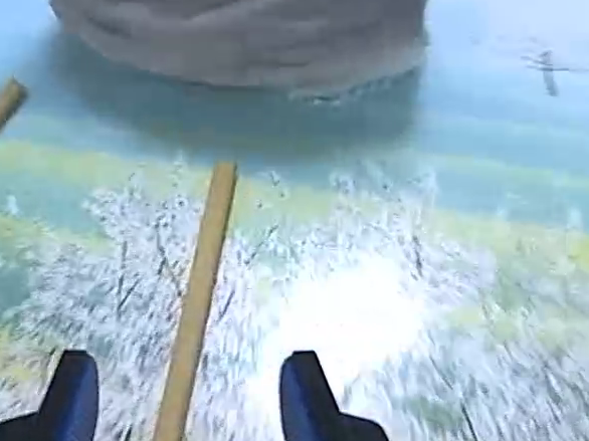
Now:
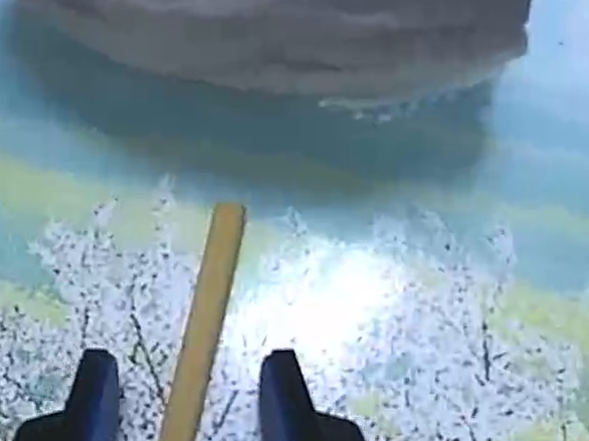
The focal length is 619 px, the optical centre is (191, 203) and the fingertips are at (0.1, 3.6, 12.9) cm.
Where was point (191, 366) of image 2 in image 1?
[200, 275]
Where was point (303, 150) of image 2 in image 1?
[278, 126]
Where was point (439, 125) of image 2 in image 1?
[378, 103]
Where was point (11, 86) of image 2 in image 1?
[63, 94]
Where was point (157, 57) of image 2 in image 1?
[170, 64]
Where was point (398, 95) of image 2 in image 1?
[344, 83]
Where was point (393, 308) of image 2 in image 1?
[346, 229]
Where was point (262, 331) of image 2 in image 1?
[251, 246]
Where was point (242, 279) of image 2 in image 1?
[236, 215]
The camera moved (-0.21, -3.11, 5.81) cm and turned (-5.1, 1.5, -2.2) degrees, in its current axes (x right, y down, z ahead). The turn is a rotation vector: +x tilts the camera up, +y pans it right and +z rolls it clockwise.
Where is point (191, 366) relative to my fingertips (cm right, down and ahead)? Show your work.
Same point in image 1: (200, 275)
Lens distortion: small
Corrected for the turn = (200, 275) rotated by (5.1, -1.5, 2.2) degrees = (182, 220)
Shift in y = 220 − 366 = -146 px
Pixels from centre = 220 − 203 = 17 px
Depth = (focal length × move down − pixels from centre × move ahead) / shift = (619 × (-3.11) − 17 × 5.81) / (-146) = (-1925.09 − 98.77) / (-146) = -2023.86 / (-146) = 13.9 cm
Right of the camera = (x − centre x) × depth / focal length = (191 − 191) × 13.9 / 619 = 0.0 cm
Down from the camera = (y − centre y) × depth / focal length = (366 − 203) × 13.9 / 619 = 3.7 cm
From the fingertips = (right, down, depth) − fingertips = (0.0, 3.7, 13.9) − (0.1, 3.6, 12.9) = (-0.1, 0.1, 1.0) cm
If I closed now, would that point be between the fingertips? maybe
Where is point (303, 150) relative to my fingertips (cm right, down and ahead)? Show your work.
Same point in image 1: (278, 126)
Lens distortion: small
Corrected for the turn = (278, 126) rotated by (5.1, -1.5, 2.2) degrees = (267, 73)
Shift in y = 73 − 150 = -77 px
Pixels from centre = 73 − 203 = -130 px
Depth = (focal length × move down − pixels from centre × move ahead) / shift = (619 × (-3.11) − (-130) × 5.81) / (-77) = (-1925.09 − (-755.3)) / (-77) = -1169.79 / (-77) = 15.2 cm
Right of the camera = (x − centre x) × depth / focal length = (303 − 191) × 15.2 / 619 = 2.8 cm
Down from the camera = (y − centre y) × depth / focal length = (150 − 203) × 15.2 / 619 = -1.3 cm
From the fingertips = (right, down, depth) − fingertips = (2.8, -1.3, 15.2) − (0.1, 3.6, 12.9) = (2.7, -4.9, 2.3) cm
If I closed now, would that point be between the fingertips? no
